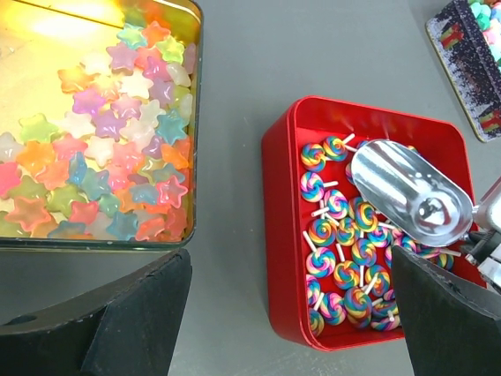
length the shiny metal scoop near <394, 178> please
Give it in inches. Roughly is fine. Around 5 in
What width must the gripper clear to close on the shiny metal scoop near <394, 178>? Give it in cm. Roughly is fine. Around 6 cm
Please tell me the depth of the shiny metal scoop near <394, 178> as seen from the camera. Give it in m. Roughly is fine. Around 0.31 m
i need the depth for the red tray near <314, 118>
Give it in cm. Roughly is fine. Around 30 cm
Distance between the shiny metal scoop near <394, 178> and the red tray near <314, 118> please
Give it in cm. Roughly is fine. Around 9 cm
